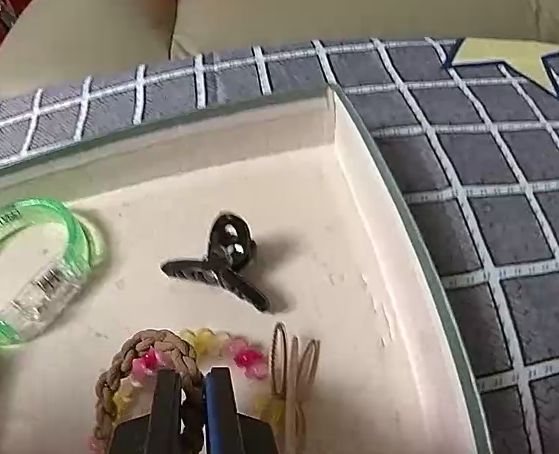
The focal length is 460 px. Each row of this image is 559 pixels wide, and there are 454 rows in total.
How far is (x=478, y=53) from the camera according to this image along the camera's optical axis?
26.9 cm

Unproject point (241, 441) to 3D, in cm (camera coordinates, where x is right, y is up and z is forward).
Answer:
(-0.7, -4.4, 8.6)

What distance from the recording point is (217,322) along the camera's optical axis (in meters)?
0.165

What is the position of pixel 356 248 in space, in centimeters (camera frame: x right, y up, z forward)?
(3.1, -0.8, 18.3)

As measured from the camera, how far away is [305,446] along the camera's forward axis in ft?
0.444

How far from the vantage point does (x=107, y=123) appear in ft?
0.848

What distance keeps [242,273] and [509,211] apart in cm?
12.5

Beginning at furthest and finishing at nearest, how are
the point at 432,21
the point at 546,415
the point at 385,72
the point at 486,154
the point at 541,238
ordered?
the point at 432,21 > the point at 385,72 > the point at 486,154 > the point at 541,238 > the point at 546,415

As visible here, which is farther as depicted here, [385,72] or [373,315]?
[385,72]

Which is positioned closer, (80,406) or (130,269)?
(80,406)

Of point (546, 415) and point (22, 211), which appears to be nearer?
point (546, 415)

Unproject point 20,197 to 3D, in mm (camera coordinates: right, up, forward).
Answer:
(-128, 17, 201)

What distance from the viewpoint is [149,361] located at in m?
0.145

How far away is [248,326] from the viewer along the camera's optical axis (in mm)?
164

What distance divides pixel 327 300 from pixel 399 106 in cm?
12.5

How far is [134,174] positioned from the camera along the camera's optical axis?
20.8 cm

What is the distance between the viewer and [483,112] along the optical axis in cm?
23.3

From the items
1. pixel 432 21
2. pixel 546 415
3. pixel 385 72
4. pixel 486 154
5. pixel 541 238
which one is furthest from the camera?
pixel 432 21

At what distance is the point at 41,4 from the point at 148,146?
53.6 centimetres

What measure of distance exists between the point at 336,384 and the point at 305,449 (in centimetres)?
2.5

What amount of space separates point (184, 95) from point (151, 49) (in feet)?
0.815

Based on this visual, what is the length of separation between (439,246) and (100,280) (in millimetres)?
143

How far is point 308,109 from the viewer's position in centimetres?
20.1
